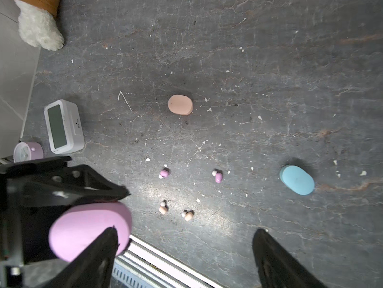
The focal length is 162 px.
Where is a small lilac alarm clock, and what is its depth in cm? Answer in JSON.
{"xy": [28, 150], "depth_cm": 50.5}
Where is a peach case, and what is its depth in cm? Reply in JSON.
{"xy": [180, 105], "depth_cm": 37.8}
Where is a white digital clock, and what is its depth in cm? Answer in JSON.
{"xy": [63, 126], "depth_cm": 44.8}
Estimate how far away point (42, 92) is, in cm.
53.6
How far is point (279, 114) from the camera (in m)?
0.34
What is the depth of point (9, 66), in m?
0.55
